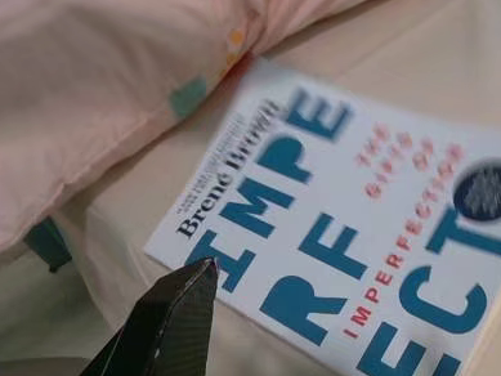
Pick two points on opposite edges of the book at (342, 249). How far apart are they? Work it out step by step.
Real size ≈ 14.0 cm
Opposite edges: (290, 342), (420, 115)
Size in the image = sqrt((420 - 290)^2 + (342 - 115)^2) = 262 px
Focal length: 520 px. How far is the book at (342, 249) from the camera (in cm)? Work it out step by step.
Depth = focal length * real size / size in the image = 520 * 14.0 / 262 = 27.8 cm
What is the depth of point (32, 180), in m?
0.327
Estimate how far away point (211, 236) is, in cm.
30.7
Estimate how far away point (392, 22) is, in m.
0.488
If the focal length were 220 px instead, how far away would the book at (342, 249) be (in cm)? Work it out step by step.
Depth = focal length * real size / size in the image = 220 * 14.0 / 262 = 11.8 cm
